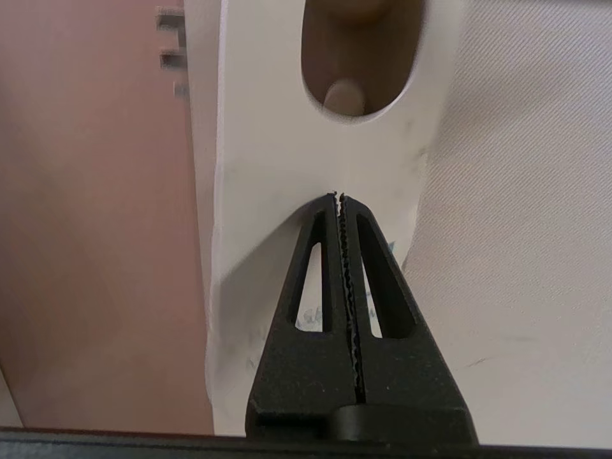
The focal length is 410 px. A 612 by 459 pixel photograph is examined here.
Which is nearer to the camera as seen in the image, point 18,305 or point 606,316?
point 606,316

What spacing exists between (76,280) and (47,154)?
0.431ft

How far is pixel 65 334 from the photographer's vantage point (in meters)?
0.446

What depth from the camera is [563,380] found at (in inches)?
8.53

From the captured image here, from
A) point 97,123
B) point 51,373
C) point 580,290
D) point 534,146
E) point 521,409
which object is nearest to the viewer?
point 534,146

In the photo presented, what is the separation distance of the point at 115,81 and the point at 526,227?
29.8cm

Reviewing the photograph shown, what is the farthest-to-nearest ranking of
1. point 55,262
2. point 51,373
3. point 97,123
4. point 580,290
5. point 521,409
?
point 51,373 → point 55,262 → point 97,123 → point 521,409 → point 580,290

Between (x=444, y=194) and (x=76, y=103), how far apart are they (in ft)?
0.967

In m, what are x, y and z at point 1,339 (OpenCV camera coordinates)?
(-0.354, 0.128, 0.462)

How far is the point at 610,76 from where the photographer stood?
0.153m

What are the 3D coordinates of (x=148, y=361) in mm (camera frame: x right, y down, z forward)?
(-174, 146, 445)

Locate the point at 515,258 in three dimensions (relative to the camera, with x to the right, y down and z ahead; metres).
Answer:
(0.098, 0.014, 0.192)

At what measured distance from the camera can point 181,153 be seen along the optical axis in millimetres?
326

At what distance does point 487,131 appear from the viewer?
170 millimetres

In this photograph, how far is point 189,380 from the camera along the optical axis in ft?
1.470

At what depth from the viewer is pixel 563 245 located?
18.5 cm

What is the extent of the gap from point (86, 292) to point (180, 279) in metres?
0.112

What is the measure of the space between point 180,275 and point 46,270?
14.8cm

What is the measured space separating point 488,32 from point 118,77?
0.869ft

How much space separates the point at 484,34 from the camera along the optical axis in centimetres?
15.5

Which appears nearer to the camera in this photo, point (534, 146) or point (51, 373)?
point (534, 146)

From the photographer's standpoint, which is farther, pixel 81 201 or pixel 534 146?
pixel 81 201

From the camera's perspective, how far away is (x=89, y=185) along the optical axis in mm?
354
